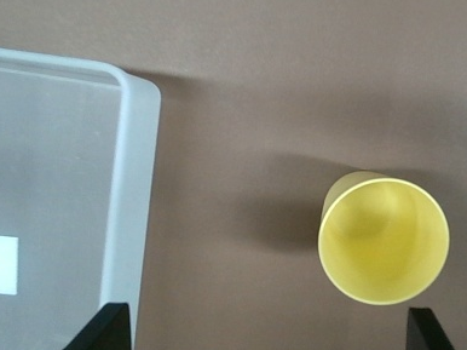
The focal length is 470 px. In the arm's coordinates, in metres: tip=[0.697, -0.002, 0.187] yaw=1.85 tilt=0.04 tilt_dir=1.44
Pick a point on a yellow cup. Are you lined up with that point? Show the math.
Yellow cup: at (382, 229)
Spot straight below the gripper: (275, 212)
Offset right in the image ≈ 0.080 m
Offset up in the image ≈ -0.014 m
Image right, in the arm's axes = (cos(yaw), sin(yaw)) = (cos(1.85), sin(1.85)) = (-0.276, 0.961)
Image up, in the arm's axes = (-sin(yaw), cos(yaw)) = (-0.961, -0.276)
Move = offset right × image right + offset up × image up = 0.080 × (-0.276, 0.961) + (-0.014) × (-0.961, -0.276) = (-0.009, 0.081) m
Target = tip + move = (0.697, -0.002) + (-0.009, 0.081) = (0.688, 0.079) m
Length of the move = √((-0.009)² + 0.081²) = 0.081 m
Lined up (within 0.02 m)? 0.081 ≥ 0.02, so no
